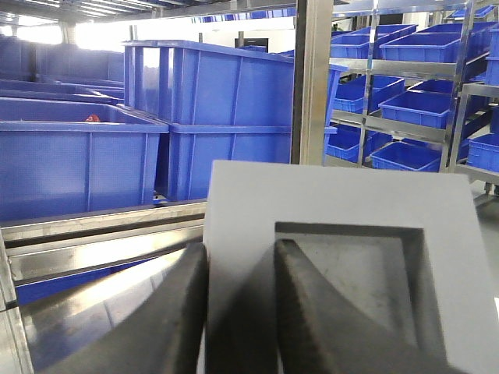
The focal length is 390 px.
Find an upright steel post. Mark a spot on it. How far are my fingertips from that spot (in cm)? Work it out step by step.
Where the fingertips would meet: at (240, 268), depth ≈ 12.0 cm
Upright steel post: at (311, 79), depth ≈ 79.0 cm
Ahead = object depth - fingertip depth = 79.0 - 12.0 = 67.0 cm
Right of the fingertips ≈ 14.7 cm
Down from the fingertips ≈ -22.1 cm
Distance = √(ahead² + right² + down²) = √(67.0² + 14.7² + (-22.1)²) = 72.1 cm
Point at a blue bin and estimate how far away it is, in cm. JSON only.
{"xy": [79, 167], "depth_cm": 67.0}
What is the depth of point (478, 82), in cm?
237.6
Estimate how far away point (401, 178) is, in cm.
14.4
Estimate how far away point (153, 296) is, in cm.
8.5
